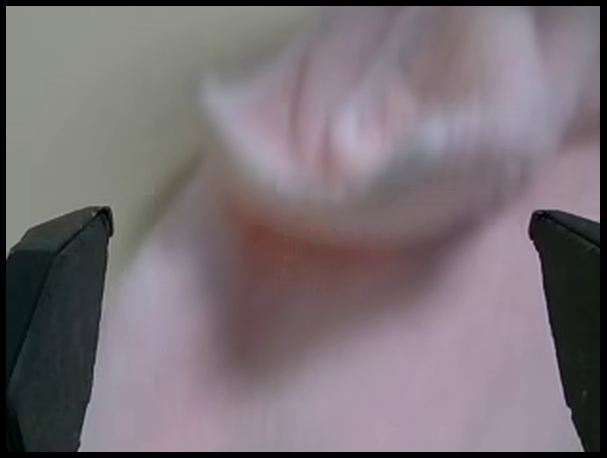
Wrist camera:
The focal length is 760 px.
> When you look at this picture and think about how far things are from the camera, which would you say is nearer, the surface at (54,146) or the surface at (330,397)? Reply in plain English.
Of the surface at (54,146) and the surface at (330,397), the shallower in depth is the surface at (330,397).
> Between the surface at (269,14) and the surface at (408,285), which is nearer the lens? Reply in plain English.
Looking at the surface at (408,285) and the surface at (269,14), what sits nearer the lens is the surface at (408,285).
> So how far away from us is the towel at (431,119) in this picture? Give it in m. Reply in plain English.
The estimated depth of the towel at (431,119) from the camera is 0.286 m.
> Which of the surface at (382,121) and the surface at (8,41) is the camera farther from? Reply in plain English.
Of the two, the surface at (382,121) and the surface at (8,41), the farther is the surface at (8,41).
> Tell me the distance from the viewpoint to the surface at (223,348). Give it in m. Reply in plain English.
The camera sees the surface at (223,348) at a depth of 0.234 m.
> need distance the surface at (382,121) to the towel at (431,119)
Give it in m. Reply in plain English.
The real-world distance between the surface at (382,121) and the towel at (431,119) is approximately 0.019 m.
